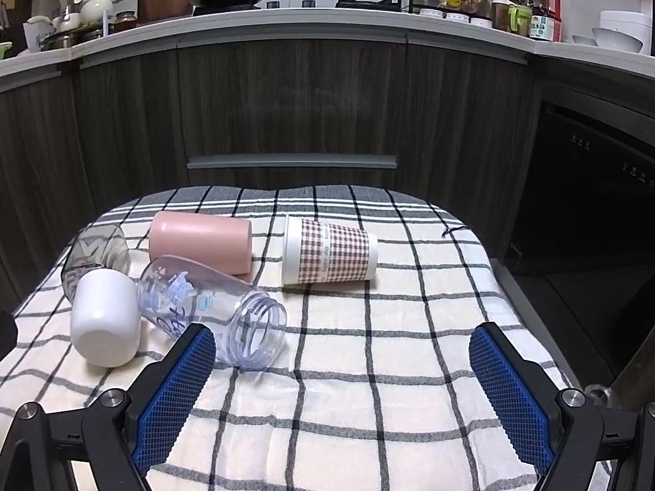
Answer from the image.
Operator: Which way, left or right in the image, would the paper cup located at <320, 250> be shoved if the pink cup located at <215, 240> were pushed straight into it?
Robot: Right
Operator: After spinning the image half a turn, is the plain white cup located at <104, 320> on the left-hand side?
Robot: No
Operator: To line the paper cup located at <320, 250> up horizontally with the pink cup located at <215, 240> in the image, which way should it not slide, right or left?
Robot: Right
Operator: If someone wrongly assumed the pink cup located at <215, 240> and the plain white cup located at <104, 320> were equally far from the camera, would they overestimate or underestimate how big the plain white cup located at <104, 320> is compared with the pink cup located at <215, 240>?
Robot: Overestimate
